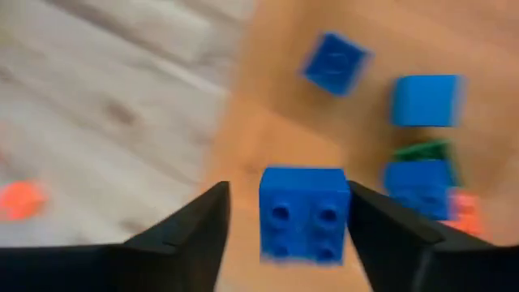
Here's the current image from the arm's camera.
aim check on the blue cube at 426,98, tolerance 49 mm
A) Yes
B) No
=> B)
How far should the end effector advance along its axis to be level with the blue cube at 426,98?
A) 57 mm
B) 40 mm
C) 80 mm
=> A)
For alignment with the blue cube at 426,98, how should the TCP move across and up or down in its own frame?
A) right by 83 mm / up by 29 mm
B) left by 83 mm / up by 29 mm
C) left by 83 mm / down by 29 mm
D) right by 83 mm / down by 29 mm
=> A)
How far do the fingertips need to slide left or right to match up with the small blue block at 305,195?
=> Right by 3 mm.
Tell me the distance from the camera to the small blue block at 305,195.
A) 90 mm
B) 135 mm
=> A)
